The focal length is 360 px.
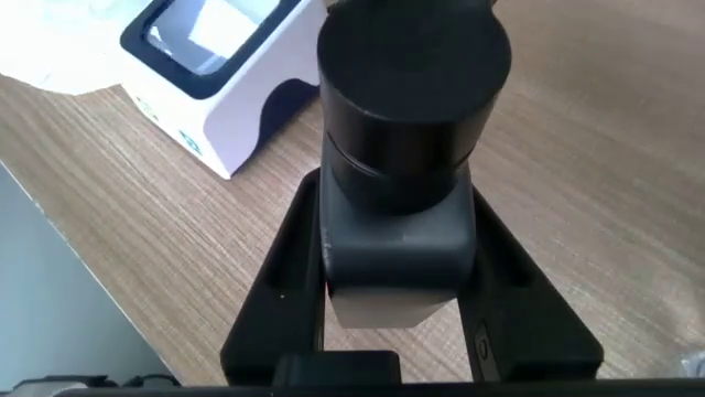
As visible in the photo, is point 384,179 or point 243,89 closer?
point 384,179

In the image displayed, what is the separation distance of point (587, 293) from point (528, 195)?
0.054 metres

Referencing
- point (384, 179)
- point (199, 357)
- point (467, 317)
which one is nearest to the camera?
point (384, 179)

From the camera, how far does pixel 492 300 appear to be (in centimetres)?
7.8

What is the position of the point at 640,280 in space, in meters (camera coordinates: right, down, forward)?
(0.135, 0.039, 0.164)

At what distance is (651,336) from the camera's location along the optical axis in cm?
15.5

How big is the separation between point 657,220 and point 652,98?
7.4 cm

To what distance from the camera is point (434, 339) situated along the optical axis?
168 mm

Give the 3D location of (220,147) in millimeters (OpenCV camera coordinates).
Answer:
(-67, -26, 190)

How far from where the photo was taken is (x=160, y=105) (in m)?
0.194

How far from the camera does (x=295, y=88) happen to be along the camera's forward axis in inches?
8.34

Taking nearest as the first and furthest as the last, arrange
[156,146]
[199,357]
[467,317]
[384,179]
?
[384,179] < [467,317] < [199,357] < [156,146]

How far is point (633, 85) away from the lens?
0.204 metres

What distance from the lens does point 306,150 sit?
0.221 meters

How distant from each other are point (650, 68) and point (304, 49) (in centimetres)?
20.0

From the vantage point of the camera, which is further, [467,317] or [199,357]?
[199,357]

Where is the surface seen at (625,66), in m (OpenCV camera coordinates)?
(0.164, -0.076, 0.210)

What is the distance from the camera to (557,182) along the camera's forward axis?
18.9 cm

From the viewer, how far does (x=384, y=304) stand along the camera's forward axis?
0.103 meters

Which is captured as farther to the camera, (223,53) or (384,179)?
(223,53)

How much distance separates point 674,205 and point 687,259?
2.7 centimetres

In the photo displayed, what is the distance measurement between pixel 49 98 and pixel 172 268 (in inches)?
7.45

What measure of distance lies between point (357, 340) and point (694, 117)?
8.40 inches
